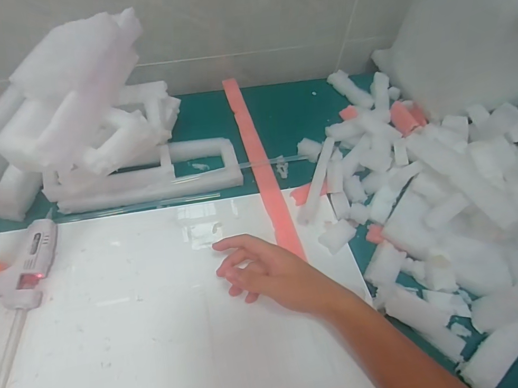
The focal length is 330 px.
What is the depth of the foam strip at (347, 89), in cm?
67.1
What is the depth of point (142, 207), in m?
0.51
